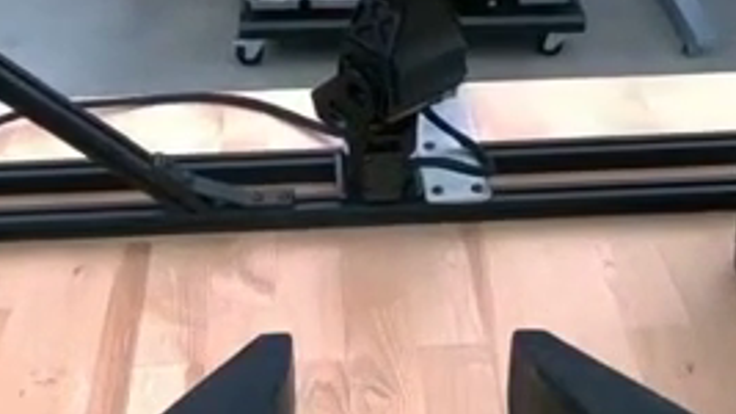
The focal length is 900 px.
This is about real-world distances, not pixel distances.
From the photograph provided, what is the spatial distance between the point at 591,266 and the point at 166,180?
0.322 metres

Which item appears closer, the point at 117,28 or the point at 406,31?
the point at 406,31

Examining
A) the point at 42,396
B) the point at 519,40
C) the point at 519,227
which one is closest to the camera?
the point at 42,396

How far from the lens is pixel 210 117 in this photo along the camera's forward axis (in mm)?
787

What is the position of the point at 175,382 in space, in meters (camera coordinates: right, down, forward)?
(-0.129, 0.116, 0.577)

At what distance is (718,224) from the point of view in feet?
2.277

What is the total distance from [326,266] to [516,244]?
0.476ft

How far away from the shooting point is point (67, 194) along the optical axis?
0.701 m

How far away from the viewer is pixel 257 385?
3.36 inches

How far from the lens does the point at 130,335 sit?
0.605 meters

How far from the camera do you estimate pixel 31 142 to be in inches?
29.63

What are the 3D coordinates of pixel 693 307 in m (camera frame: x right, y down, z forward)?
(0.225, 0.070, 0.630)

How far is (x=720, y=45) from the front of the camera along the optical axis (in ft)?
8.313

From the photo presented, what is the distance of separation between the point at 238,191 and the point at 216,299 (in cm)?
9.7

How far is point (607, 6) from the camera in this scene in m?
2.688

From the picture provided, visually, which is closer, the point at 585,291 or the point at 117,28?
the point at 585,291

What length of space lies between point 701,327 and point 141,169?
412 mm

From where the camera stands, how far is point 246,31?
2398 mm

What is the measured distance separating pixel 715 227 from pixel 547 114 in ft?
0.587

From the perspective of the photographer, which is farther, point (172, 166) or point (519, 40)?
point (519, 40)

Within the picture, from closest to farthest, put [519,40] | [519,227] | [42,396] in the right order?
1. [42,396]
2. [519,227]
3. [519,40]

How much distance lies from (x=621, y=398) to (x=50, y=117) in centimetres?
58.7

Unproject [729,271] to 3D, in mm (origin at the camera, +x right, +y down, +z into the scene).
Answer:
(261, 47, 658)
